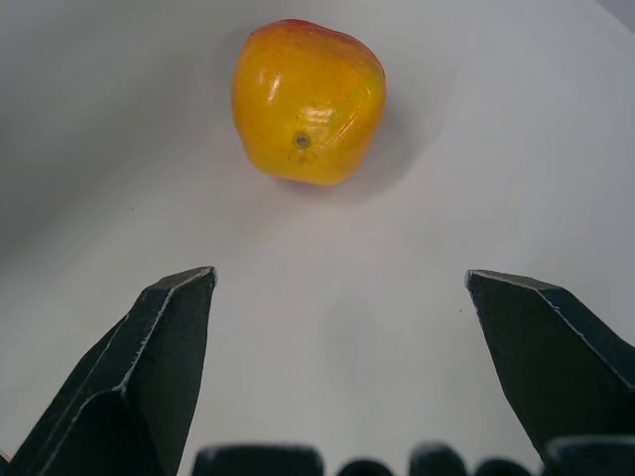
Ignore everything else; how wide is the rounder mango at 307,100 in centimeters? Number only.
6.1
How far is the rounder mango at 307,100 from me, looking through this camera in centimeters? Number only.
14.9
